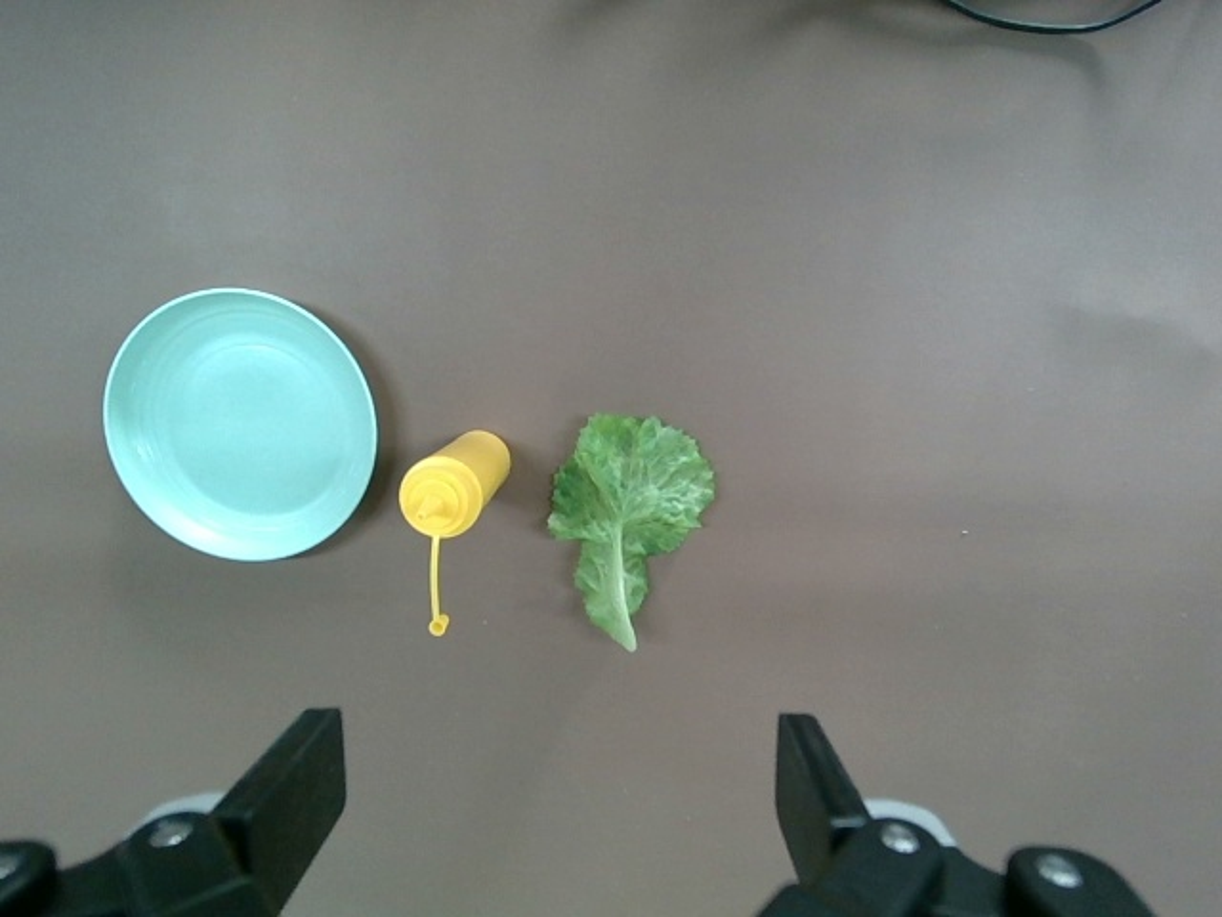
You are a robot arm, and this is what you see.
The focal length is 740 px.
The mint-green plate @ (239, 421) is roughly 20.2 centimetres across.
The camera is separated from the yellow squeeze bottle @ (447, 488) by 41.3 centimetres.
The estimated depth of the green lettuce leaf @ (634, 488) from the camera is 54.5 centimetres.
